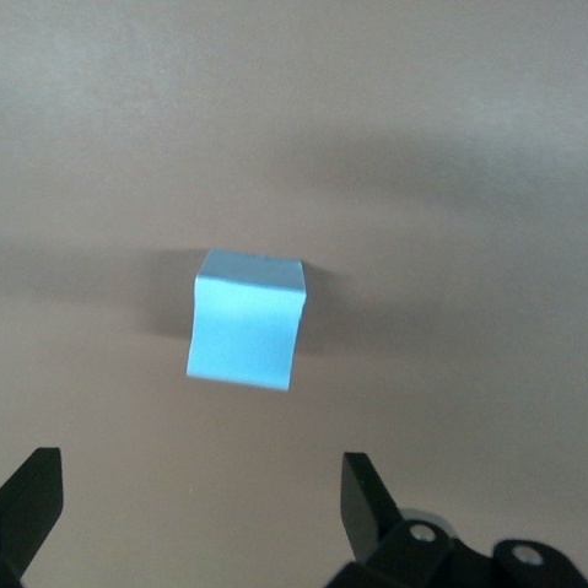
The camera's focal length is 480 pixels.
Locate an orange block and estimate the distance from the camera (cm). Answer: No orange block in view, so I can't say.
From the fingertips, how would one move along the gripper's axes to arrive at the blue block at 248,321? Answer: The blue block at 248,321 is 1.9 cm to the right, 4.2 cm up and 10.1 cm forward.
